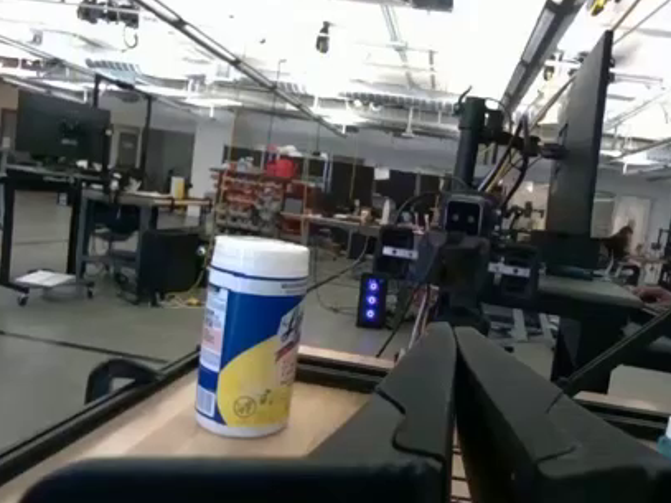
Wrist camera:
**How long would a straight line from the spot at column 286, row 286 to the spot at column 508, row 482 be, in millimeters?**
roughly 584 mm

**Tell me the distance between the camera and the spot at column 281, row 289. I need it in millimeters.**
roughly 642 mm

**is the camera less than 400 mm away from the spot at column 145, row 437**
nope

